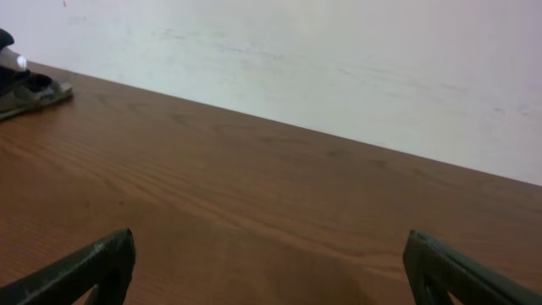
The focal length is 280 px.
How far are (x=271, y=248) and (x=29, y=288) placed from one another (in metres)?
0.278

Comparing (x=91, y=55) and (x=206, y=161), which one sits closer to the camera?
(x=206, y=161)

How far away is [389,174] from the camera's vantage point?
50.4 centimetres

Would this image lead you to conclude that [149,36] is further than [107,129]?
Yes

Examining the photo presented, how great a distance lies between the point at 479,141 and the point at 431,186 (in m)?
0.162

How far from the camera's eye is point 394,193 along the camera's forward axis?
17.86 inches

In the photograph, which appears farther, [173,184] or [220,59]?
[220,59]

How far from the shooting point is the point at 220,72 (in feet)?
2.060

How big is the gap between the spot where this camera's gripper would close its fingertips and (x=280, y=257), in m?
0.232

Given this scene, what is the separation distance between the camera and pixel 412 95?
54.0 centimetres

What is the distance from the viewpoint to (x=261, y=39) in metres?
0.572

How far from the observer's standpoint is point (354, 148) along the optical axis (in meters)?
0.579

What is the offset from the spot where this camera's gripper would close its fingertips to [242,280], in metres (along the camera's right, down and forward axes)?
(-0.026, 0.096, 0.183)

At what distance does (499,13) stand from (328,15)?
279mm

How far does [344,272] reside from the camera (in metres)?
0.304

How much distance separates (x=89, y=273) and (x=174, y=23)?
25.42 inches

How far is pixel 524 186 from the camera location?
54.1 centimetres

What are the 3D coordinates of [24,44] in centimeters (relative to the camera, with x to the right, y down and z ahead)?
(-67.2, -29.4, 75.0)

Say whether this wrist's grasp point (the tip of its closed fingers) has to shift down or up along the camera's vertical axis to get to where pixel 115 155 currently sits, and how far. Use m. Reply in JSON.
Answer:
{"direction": "up", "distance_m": 0.028}

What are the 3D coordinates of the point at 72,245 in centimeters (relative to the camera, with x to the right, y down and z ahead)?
(-20.4, 9.8, 28.3)

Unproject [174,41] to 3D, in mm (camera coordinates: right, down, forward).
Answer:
(-216, -251, 627)

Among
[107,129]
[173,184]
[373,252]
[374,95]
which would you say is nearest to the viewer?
[373,252]

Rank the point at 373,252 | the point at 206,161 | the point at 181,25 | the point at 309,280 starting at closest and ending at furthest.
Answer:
the point at 309,280 → the point at 373,252 → the point at 206,161 → the point at 181,25

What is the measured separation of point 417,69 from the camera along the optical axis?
51.8 cm

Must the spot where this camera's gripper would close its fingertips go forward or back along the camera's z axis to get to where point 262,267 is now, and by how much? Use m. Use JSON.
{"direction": "forward", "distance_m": 0.200}

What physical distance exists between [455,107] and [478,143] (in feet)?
0.307

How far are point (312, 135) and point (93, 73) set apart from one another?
0.602m
